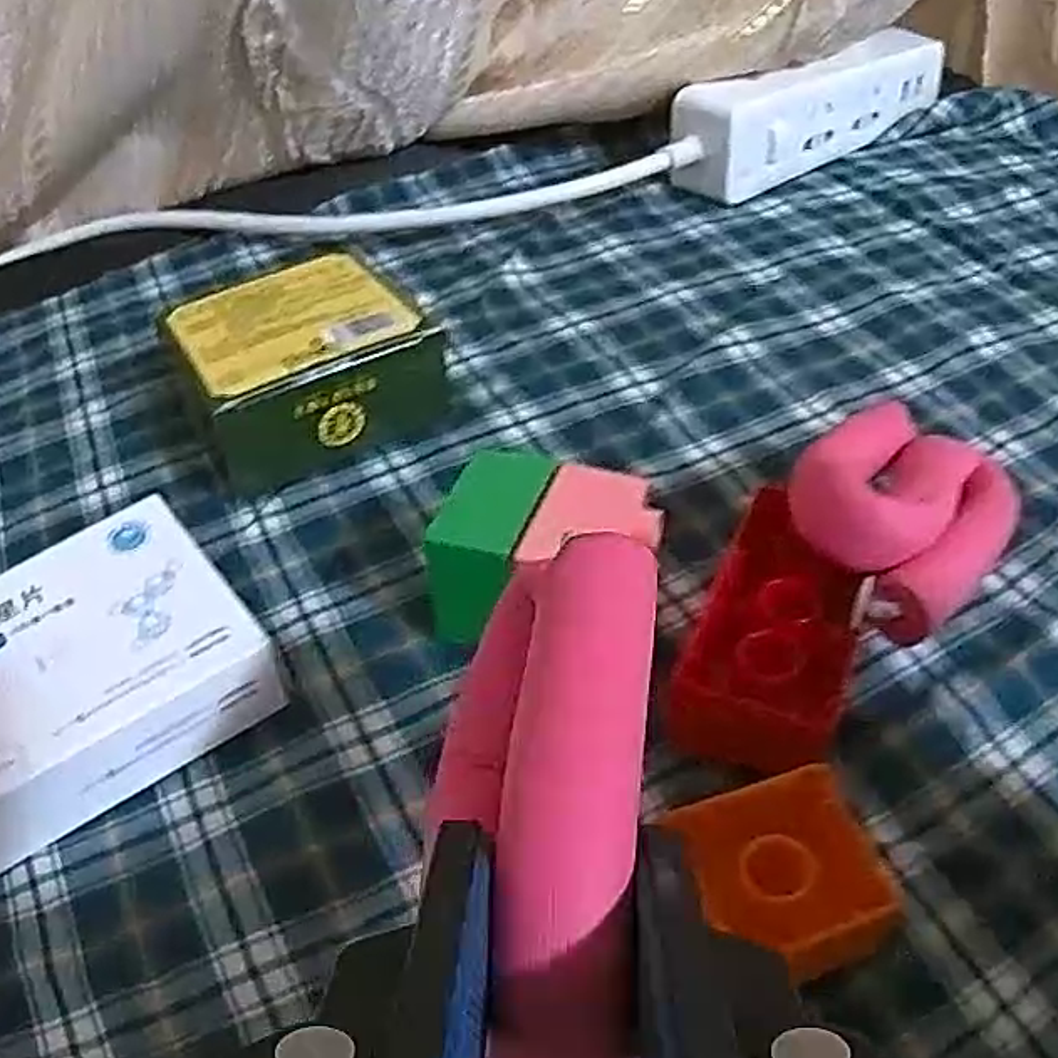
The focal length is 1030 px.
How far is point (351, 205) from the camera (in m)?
0.39
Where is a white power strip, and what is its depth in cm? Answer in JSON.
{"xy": [760, 131], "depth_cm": 37.6}
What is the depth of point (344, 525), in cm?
25.8
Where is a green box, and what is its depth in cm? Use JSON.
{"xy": [302, 366], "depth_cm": 25.4}
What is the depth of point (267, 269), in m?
0.36
